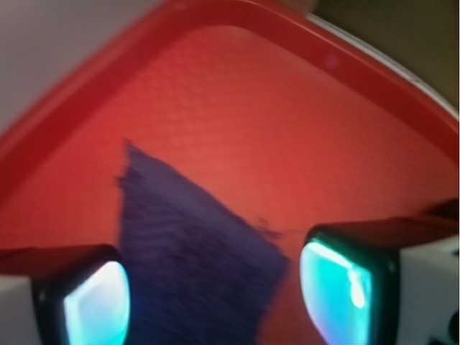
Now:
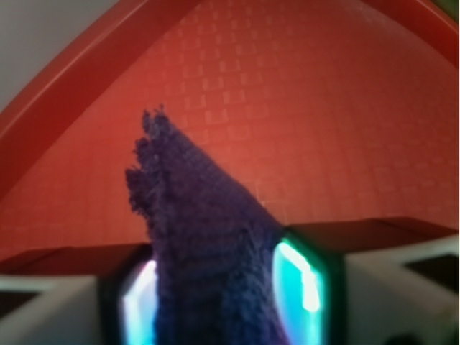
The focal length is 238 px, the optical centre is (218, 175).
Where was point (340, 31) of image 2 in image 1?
[273, 77]
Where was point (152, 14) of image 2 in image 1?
[129, 58]
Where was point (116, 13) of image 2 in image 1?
[100, 57]
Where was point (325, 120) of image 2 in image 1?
[260, 144]
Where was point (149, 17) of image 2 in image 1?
[127, 61]
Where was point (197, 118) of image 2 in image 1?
[165, 141]
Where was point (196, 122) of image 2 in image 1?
[164, 145]
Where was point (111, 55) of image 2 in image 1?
[96, 91]
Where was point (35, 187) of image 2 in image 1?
[32, 196]
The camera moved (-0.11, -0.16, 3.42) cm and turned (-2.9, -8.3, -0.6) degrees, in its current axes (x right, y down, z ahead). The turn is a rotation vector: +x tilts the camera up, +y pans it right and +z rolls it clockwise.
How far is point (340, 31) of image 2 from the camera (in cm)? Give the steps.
Same point in image 1: (273, 77)
Lens distortion: too large to triangulate
Estimated depth ≈ 11.1 cm
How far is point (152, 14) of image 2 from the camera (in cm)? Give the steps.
Same point in image 1: (129, 58)
Lens distortion: too large to triangulate
Estimated depth ≈ 10.6 cm
